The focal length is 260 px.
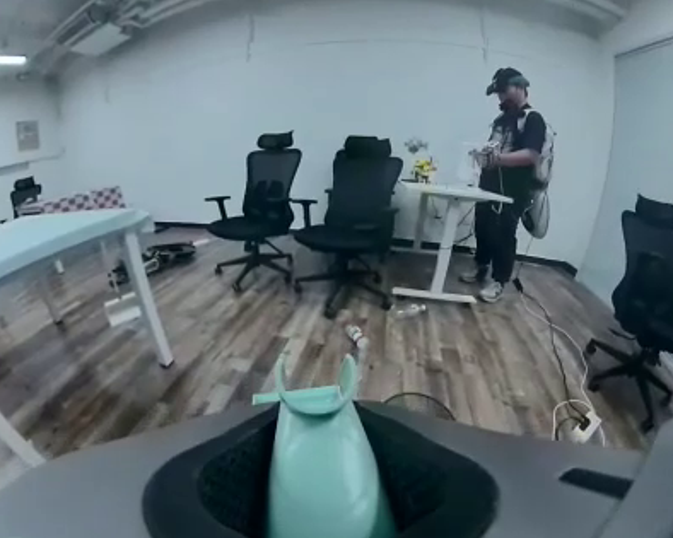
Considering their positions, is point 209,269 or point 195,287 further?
point 209,269

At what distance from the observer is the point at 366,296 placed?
5.703 feet

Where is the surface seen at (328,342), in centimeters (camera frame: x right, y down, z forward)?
(-3.7, 37.8, 129.2)

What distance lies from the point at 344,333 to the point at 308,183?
1.86 m

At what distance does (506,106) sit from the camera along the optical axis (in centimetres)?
138.7

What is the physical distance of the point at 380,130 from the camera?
2341 millimetres

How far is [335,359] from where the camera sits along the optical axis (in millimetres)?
1180

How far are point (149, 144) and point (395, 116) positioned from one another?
3.10 meters

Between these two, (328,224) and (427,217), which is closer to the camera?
(328,224)

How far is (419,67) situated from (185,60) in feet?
8.68

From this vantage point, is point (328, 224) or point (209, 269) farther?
point (209, 269)

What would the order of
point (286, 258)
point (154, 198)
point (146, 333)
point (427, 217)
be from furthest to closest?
point (154, 198), point (427, 217), point (286, 258), point (146, 333)

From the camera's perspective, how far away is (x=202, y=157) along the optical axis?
8.991ft

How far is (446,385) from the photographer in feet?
3.44

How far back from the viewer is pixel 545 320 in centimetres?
151.9

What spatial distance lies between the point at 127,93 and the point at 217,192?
2100 mm

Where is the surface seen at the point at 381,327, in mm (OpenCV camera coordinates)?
(258, 328, 1433)

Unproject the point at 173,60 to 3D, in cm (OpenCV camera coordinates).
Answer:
(-193.8, -259.3, 229.0)

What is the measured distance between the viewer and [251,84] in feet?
7.68

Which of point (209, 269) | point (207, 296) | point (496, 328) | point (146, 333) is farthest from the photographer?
point (209, 269)

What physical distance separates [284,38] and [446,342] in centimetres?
308.6

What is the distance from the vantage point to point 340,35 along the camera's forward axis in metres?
2.03

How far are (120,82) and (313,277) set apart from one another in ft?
13.06
